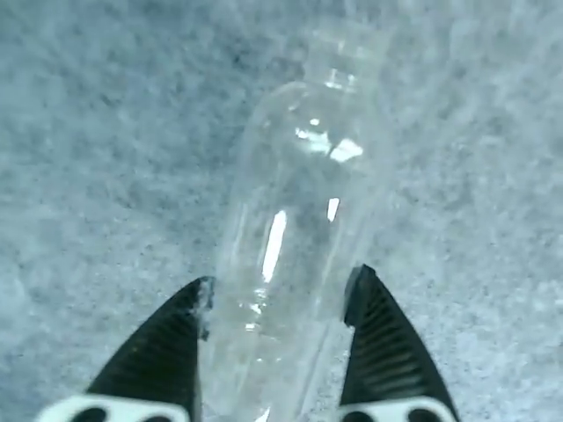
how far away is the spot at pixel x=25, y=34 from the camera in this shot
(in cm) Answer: 10.9 centimetres
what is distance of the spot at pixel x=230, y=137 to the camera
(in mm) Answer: 120 millimetres
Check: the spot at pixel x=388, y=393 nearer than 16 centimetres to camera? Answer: yes
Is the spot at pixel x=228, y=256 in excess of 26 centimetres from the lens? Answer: no
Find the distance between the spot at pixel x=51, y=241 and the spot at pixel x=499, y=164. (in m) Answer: 0.147 metres
